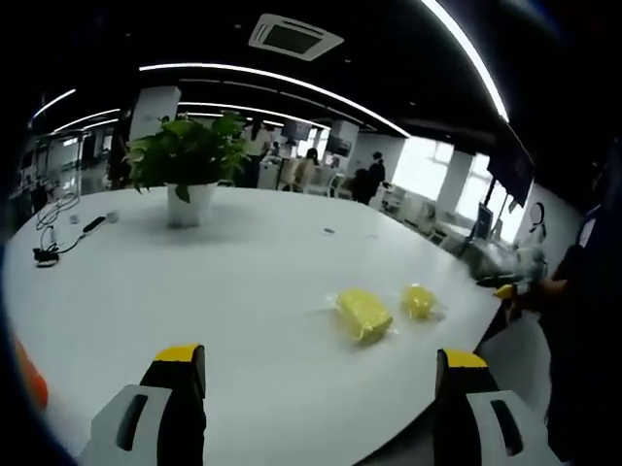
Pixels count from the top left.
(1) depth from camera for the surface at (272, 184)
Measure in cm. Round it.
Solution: The surface at (272, 184) lies at roughly 309 cm from the camera.
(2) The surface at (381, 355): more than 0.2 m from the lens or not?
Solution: yep
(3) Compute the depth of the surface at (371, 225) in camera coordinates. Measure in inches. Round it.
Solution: The camera is separated from the surface at (371, 225) by 38 in.
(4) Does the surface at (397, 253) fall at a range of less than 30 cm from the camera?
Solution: nope
